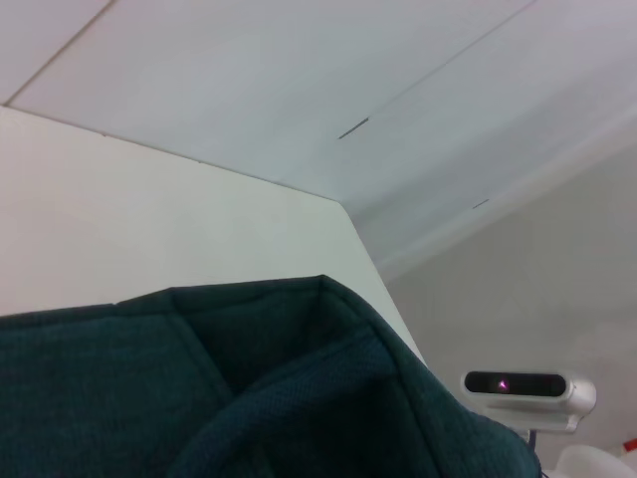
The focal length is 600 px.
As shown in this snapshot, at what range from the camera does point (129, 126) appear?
0.524 meters

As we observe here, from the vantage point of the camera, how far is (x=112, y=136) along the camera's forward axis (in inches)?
20.68

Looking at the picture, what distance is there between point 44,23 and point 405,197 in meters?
0.738

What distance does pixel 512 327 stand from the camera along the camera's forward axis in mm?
1503

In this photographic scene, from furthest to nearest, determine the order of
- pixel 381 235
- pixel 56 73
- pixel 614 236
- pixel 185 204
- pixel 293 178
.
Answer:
pixel 614 236, pixel 381 235, pixel 293 178, pixel 185 204, pixel 56 73

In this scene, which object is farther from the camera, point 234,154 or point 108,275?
point 234,154

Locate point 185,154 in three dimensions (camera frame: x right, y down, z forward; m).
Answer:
(-0.126, -0.087, 0.606)

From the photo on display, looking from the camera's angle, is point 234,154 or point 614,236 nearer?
point 234,154

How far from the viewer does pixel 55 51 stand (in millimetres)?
409

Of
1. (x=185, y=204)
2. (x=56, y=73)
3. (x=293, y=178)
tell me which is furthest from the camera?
(x=293, y=178)

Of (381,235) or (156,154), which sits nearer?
(156,154)

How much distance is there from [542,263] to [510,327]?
176 millimetres

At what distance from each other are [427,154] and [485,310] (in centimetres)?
74.7

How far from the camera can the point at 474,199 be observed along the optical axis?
48.80 inches

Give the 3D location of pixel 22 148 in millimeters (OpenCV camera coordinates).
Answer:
(-204, -66, 431)

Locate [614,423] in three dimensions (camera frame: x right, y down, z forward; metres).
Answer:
(0.720, 0.433, 1.458)

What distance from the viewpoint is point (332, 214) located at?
88.7 centimetres

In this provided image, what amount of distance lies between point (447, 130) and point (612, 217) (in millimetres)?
782

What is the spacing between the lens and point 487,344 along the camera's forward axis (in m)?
1.524

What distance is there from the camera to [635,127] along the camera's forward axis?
4.098ft

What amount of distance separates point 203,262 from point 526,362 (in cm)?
116.9

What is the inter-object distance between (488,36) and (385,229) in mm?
577

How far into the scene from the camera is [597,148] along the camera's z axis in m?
1.280
